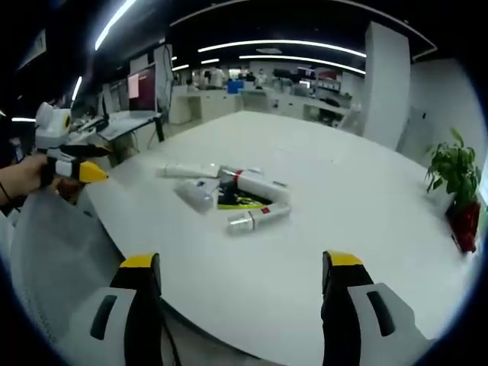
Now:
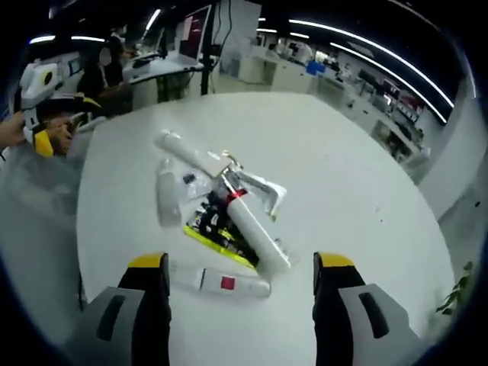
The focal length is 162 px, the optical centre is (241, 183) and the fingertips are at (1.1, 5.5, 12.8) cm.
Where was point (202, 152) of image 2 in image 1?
[199, 167]
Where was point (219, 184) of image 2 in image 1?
[222, 178]
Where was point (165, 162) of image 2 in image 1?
[178, 181]
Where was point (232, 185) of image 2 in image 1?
[232, 171]
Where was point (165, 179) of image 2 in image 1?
[188, 186]
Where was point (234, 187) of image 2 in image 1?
[233, 171]
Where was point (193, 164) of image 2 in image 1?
[195, 176]
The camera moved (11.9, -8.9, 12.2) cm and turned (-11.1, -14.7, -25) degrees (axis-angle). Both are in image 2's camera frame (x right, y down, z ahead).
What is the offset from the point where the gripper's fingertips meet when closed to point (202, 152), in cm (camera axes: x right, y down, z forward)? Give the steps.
Same point in image 1: (199, 167)
Lens distortion: small
Without the rotation = (199, 167) rotated by (11.1, 14.7, 25) degrees = (257, 128)
Disparity in x = 257 - 202 = 55 px
Pixels from centre = 257 - 241 = 16 px
Depth = (focal length * move right - pixels from centre * move ahead) / disparity = (162 * 11.9 - 16 * 12.2) / 55 = (1927.8 - 195.2) / 55 = 1732.6 / 55 = 31.5 cm
Right of the camera: about -7.9 cm
Down from the camera: about -6.4 cm
From the fingertips = (right, down, depth) - fingertips = (-7.9, -6.4, 31.5) - (1.1, 5.5, 12.8) = (-9.0, -11.9, 18.7) cm
Is that point where the fingertips would close? no
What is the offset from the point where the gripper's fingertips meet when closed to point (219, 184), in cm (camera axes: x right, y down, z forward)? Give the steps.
Same point in image 1: (222, 178)
Lens distortion: small
Without the rotation = (222, 178) rotated by (11.1, 14.7, 25) degrees = (274, 148)
Disparity in x = 274 - 219 = 55 px
Pixels from centre = 274 - 241 = 33 px
Depth = (focal length * move right - pixels from centre * move ahead) / disparity = (162 * 11.9 - 33 * 12.2) / 55 = (1927.8 - 402.6) / 55 = 1525.2 / 55 = 27.7 cm
Right of the camera = (x - centre x) * depth / focal length = (219 - 241) * 27.7 / 162 = -3.8 cm
Down from the camera = (y - centre y) * depth / focal length = (184 - 183) * 27.7 / 162 = 0.2 cm
From the fingertips = (right, down, depth) - fingertips = (-3.8, 0.2, 27.7) - (1.1, 5.5, 12.8) = (-4.9, -5.3, 14.9) cm
Is that point where the fingertips would close? no
